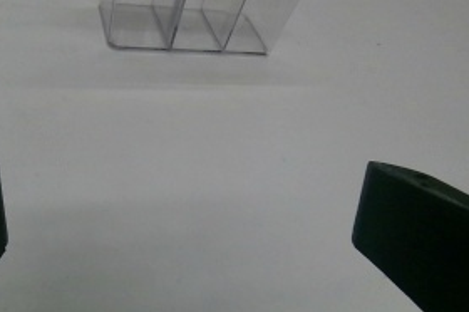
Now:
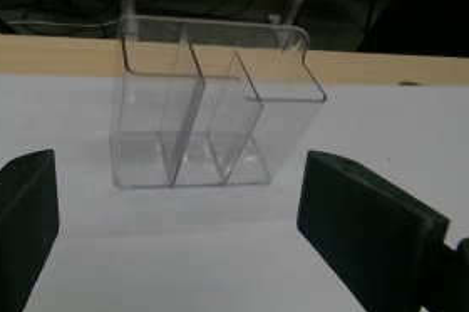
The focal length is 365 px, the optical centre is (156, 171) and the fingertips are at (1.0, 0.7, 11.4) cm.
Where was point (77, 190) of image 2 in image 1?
[70, 49]
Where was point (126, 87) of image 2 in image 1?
out of view
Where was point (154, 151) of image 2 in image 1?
[148, 20]
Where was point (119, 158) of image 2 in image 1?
[112, 23]
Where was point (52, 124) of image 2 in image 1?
out of view
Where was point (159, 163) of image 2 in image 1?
[154, 30]
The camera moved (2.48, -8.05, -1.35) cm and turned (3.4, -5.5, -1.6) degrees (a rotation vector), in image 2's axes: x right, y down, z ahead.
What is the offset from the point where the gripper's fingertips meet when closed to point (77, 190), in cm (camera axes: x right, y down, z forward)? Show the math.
Same point in image 1: (70, 49)
Lens distortion: small
Without the rotation = (70, 49) rotated by (-3.4, 5.5, 1.6) degrees = (110, 73)
Shift in y = 73 - 190 = -117 px
Pixels from centre = 73 - 171 = -98 px
Depth = (focal length * move down - pixels from centre * move ahead) / shift = (365 * (-8.05) - (-98) * (-1.35)) / (-117) = (-2938.25 - 132.3) / (-117) = -3070.55 / (-117) = 26.2 cm
Right of the camera = (x - centre x) * depth / focal length = (77 - 156) * 26.2 / 365 = -5.7 cm
Down from the camera = (y - centre y) * depth / focal length = (190 - 171) * 26.2 / 365 = 1.4 cm
From the fingertips = (right, down, depth) - fingertips = (-5.7, 1.4, 26.2) - (1.0, 0.7, 11.4) = (-6.7, 0.7, 14.8) cm
Between the fingers? no
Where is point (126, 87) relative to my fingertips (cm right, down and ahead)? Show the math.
Same point in image 1: out of view, so can't triangulate
Depth by eye ≈ 20.4 cm
Right of the camera = (x - centre x) * depth / focal length = (126 - 156) * 20.4 / 365 = -1.7 cm
Down from the camera = (y - centre y) * depth / focal length = (87 - 171) * 20.4 / 365 = -4.7 cm
From the fingertips = (right, down, depth) - fingertips = (-1.7, -4.7, 20.4) - (1.0, 0.7, 11.4) = (-2.7, -5.4, 9.0) cm
Between the fingers? no
